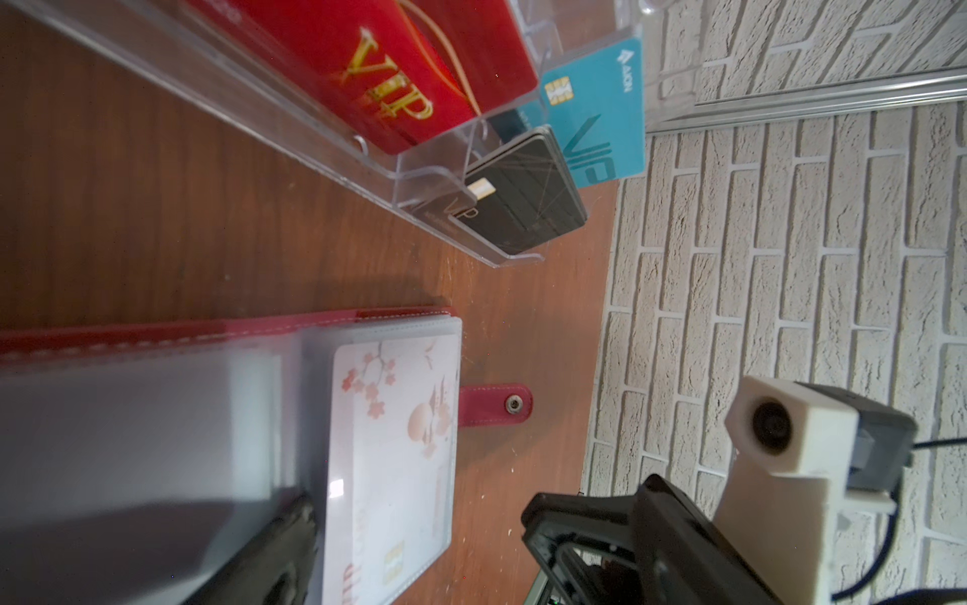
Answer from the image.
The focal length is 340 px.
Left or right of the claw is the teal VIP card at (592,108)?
Right.
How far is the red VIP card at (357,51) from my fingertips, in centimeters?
11.2 cm.
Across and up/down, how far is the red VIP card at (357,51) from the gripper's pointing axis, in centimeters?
2.5 cm left; 10.4 cm up.
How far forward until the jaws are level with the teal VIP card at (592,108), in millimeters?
83 mm.
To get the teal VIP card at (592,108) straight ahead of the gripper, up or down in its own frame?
Up.
